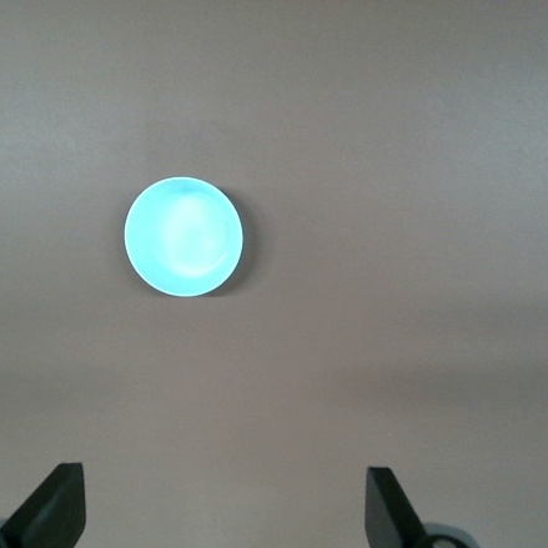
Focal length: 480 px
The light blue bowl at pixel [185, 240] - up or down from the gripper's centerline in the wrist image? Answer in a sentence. For pointing at the light blue bowl at pixel [185, 240], the required shift in the wrist image is up.
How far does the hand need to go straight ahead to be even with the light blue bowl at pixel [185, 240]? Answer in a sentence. Along the gripper's pointing direction, the light blue bowl at pixel [185, 240] lies ahead of the fingertips by 37.5 centimetres.
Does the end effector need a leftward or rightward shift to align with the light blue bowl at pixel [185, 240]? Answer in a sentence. In the photo, the light blue bowl at pixel [185, 240] is found to the left of the gripper.
